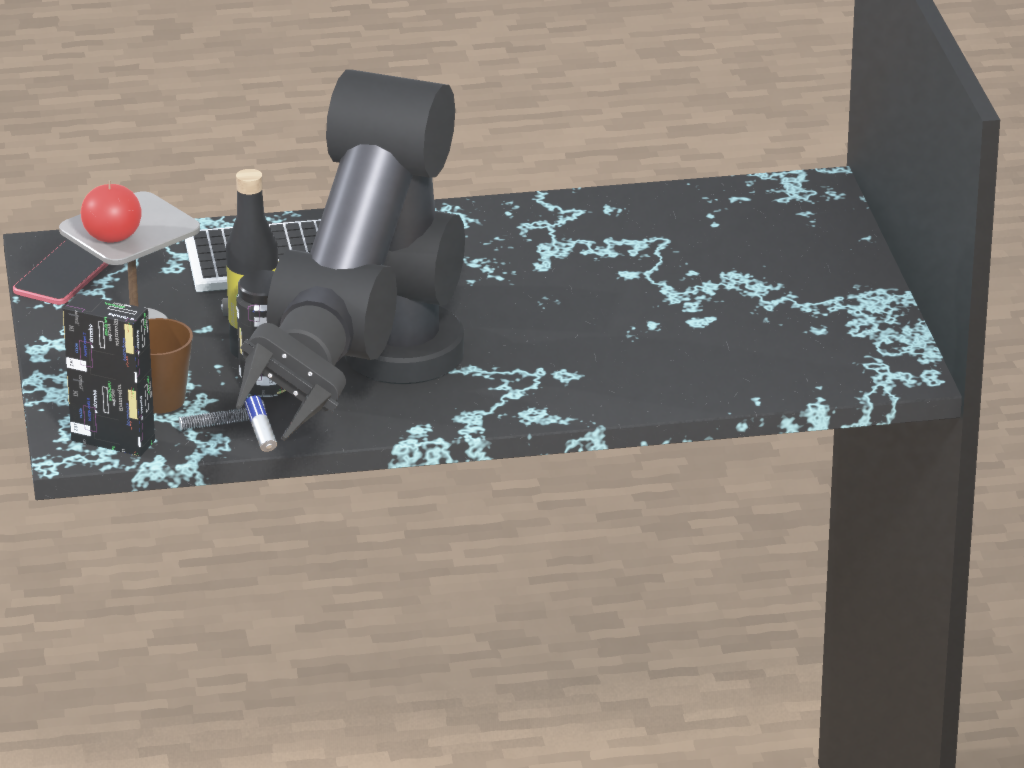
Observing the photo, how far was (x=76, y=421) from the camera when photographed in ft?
15.462

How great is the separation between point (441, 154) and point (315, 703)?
1.415 m

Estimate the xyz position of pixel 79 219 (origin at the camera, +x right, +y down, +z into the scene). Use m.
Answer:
(-0.505, -0.192, 4.876)

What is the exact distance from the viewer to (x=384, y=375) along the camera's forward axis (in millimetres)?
4828

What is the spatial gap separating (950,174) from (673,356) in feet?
1.283

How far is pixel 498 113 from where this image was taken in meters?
7.427

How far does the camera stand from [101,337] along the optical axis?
15.217ft

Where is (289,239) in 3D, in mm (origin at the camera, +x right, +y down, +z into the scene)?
(-271, -176, 5090)

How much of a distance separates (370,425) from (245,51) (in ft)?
9.729

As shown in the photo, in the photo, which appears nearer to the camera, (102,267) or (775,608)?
(102,267)

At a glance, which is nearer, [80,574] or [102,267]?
[102,267]

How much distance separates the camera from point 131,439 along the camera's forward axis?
469.5 cm

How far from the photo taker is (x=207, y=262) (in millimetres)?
5041

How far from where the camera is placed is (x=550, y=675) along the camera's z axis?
5969 millimetres

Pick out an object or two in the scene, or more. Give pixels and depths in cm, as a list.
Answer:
- phone (60, 274): 503.4 cm
- battery (260, 423): 443.6 cm

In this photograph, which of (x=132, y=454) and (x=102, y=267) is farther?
(x=102, y=267)

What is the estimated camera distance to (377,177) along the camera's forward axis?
465.3cm

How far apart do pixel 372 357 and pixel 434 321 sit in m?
0.199
